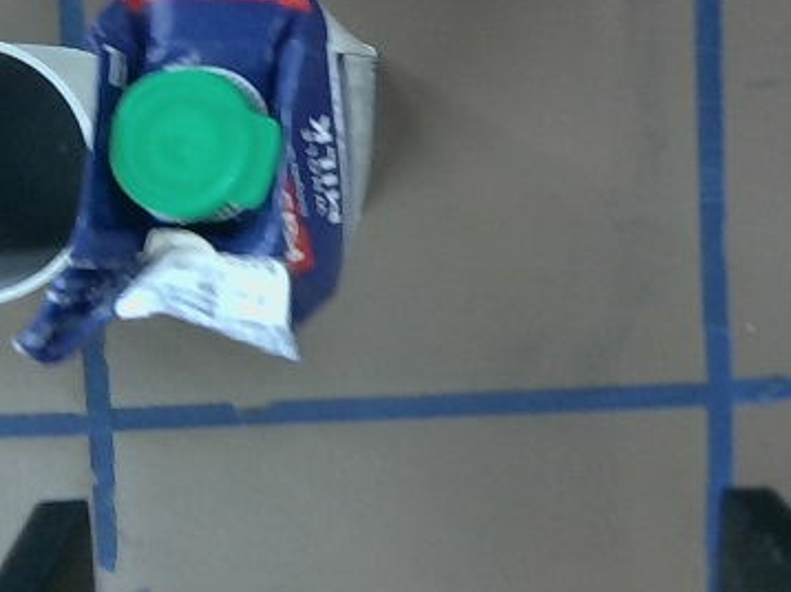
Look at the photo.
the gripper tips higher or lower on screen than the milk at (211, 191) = lower
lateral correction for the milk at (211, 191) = left
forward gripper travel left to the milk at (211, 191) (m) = 0.047
